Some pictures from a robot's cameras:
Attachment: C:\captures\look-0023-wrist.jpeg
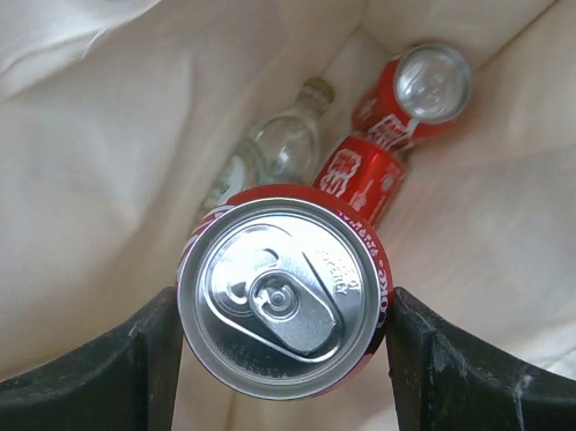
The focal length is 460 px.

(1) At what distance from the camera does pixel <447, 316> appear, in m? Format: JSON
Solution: {"value_m": 0.248}
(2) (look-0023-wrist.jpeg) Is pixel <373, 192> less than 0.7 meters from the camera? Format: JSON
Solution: {"value": true}
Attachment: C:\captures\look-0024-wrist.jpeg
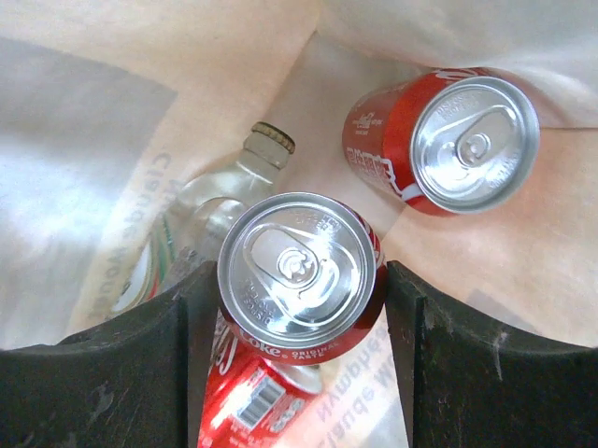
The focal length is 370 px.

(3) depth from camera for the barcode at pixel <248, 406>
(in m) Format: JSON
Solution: {"value_m": 0.199}
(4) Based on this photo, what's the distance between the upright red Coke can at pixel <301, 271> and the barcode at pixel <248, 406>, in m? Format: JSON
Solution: {"value_m": 0.113}
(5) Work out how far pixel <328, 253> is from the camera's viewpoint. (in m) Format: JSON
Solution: {"value_m": 0.129}
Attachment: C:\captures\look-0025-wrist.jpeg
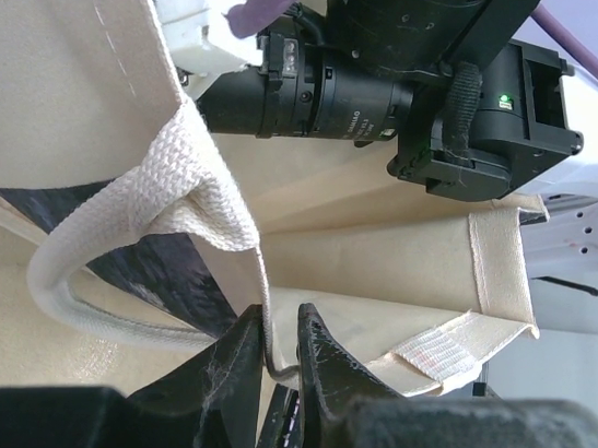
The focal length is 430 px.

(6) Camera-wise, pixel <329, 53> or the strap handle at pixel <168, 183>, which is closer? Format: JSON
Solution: {"value": "strap handle at pixel <168, 183>"}
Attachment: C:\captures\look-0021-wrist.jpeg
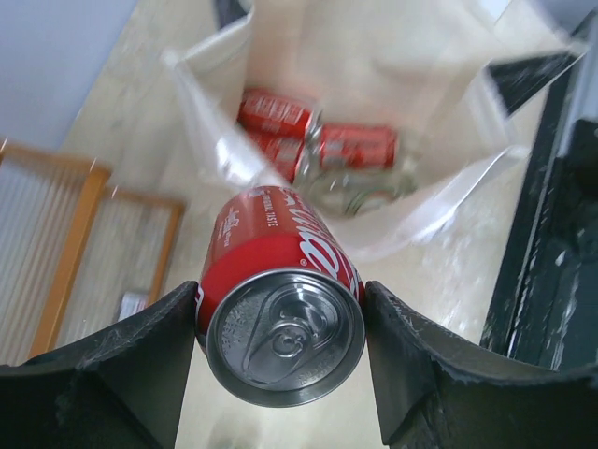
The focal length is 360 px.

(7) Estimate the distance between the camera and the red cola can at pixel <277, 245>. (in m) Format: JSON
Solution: {"value_m": 0.121}
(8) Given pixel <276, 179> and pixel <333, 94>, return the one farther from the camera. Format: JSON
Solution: {"value": "pixel <333, 94>"}
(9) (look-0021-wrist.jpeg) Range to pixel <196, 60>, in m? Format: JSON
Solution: {"value_m": 0.266}
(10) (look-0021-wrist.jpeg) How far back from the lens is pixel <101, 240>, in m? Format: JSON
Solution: {"value_m": 0.544}
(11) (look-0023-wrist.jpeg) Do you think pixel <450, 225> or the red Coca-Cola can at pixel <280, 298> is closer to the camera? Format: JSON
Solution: {"value": "red Coca-Cola can at pixel <280, 298>"}
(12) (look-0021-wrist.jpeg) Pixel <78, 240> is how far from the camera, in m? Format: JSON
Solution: {"value_m": 0.387}
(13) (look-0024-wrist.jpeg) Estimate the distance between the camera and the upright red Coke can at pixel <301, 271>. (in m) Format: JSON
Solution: {"value_m": 0.127}
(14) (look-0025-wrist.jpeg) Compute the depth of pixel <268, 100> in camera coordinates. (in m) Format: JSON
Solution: {"value_m": 0.194}
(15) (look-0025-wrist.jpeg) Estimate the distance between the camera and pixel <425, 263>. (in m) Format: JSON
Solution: {"value_m": 0.291}
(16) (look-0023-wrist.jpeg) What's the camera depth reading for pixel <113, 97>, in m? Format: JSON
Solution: {"value_m": 0.231}
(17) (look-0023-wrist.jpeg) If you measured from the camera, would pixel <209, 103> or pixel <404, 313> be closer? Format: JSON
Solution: {"value": "pixel <404, 313>"}
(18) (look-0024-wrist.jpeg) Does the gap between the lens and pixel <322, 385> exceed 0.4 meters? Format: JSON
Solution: {"value": false}
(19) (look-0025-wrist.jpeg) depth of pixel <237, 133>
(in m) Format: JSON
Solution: {"value_m": 0.211}
